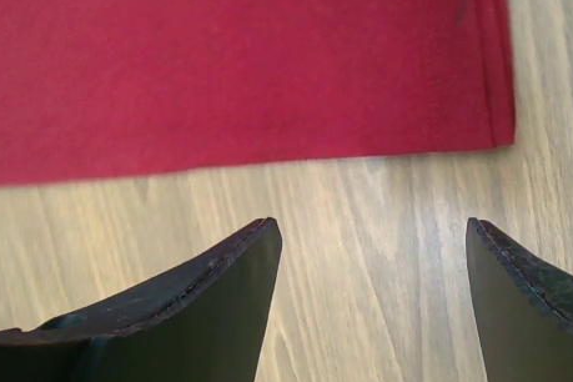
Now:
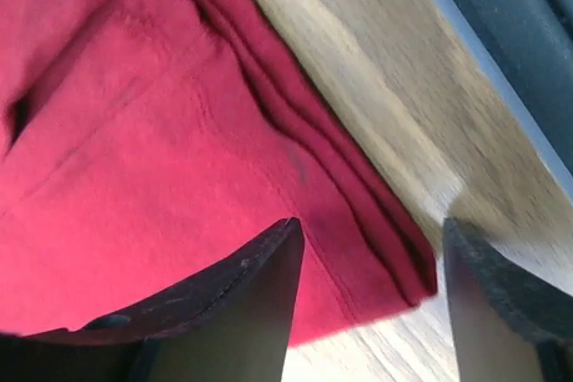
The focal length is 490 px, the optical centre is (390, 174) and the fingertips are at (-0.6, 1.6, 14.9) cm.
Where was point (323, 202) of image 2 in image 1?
[462, 44]
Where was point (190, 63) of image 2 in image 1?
out of view
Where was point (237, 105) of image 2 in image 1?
out of view
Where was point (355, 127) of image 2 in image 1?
[517, 8]
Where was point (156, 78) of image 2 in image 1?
out of view
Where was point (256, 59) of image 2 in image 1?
out of view
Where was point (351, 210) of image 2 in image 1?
[482, 57]
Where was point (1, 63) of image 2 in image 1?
out of view
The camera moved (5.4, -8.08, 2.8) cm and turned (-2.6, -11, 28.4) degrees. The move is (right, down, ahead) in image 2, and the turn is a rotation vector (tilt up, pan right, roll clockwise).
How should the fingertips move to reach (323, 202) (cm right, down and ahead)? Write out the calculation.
Same point in image 1: (462, 44)
Lens distortion: small
Without the rotation = (462, 44) rotated by (2.6, 11, -28.4) degrees = (479, -27)
Shift in y = -27 - 202 = -229 px
Pixels from centre = -27 - 174 = -201 px
Depth = (focal length · move down - pixels from centre · move ahead) / shift = (490 · (-8.08) - (-201) · 2.8) / (-229) = (-3959.2 - (-562.8)) / (-229) = -3396.4 / (-229) = 14.8 cm
Right of the camera = (x - centre x) · depth / focal length = (323 - 390) · 14.8 / 490 = -2.0 cm
Down from the camera = (y - centre y) · depth / focal length = (202 - 174) · 14.8 / 490 = 0.8 cm
From the fingertips = (right, down, depth) - fingertips = (-2.0, 0.8, 14.8) - (-0.6, 1.6, 14.9) = (-1.4, -0.8, -0.1) cm
Is that point where the fingertips would close? maybe
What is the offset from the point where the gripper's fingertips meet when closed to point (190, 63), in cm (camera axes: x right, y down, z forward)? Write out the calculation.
Same point in image 1: out of view, so can't triangulate
Depth ≈ 15.0 cm
Right of the camera = (x - centre x) · depth / focal length = (190 - 390) · 15.0 / 490 = -6.1 cm
Down from the camera = (y - centre y) · depth / focal length = (63 - 174) · 15.0 / 490 = -3.4 cm
From the fingertips = (right, down, depth) - fingertips = (-6.1, -3.4, 15.0) - (-0.6, 1.6, 14.9) = (-5.5, -5.0, 0.1) cm
Is that point where the fingertips would close? no
